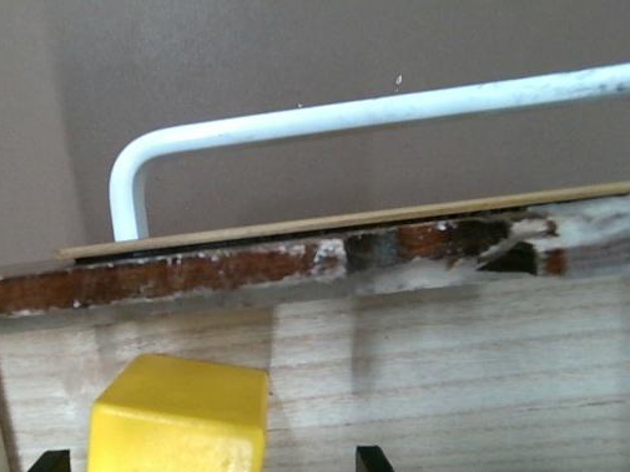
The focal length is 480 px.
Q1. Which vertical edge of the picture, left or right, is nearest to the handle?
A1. Right.

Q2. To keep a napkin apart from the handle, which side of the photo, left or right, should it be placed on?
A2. Left.

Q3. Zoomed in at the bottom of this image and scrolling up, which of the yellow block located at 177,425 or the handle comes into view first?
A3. The yellow block.

